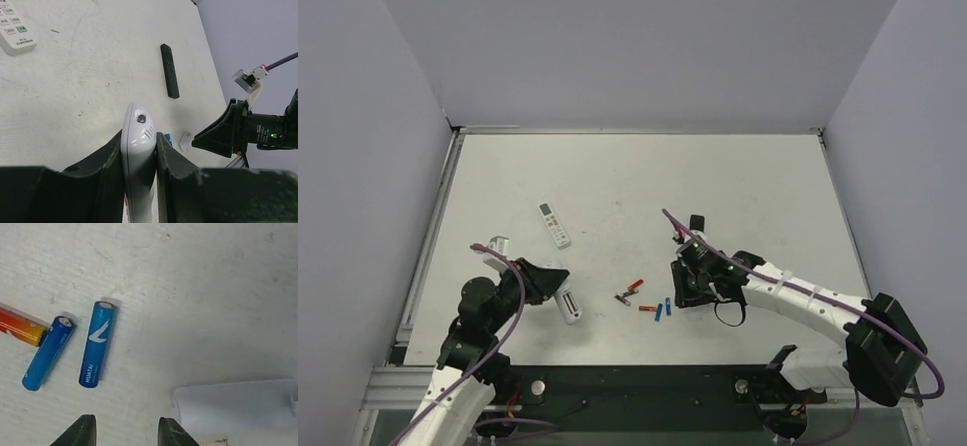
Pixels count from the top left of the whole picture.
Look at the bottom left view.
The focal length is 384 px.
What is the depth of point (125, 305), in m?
0.180
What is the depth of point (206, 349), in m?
0.180
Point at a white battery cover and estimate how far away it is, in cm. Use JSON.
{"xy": [237, 406], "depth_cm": 18.8}
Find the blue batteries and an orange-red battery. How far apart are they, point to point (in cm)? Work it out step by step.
Blue batteries: pixel (97, 344), depth ≈ 18.1 cm
Orange-red battery: pixel (1, 320), depth ≈ 18.9 cm
Offset in the image plane ≈ 5.0 cm
Depth offset = 18.9 − 18.1 = 0.8 cm
Total distance = √(offset in the image plane² + depth offset²) = √(5.0² + 0.8²) = 5.1 cm
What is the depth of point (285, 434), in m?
0.190
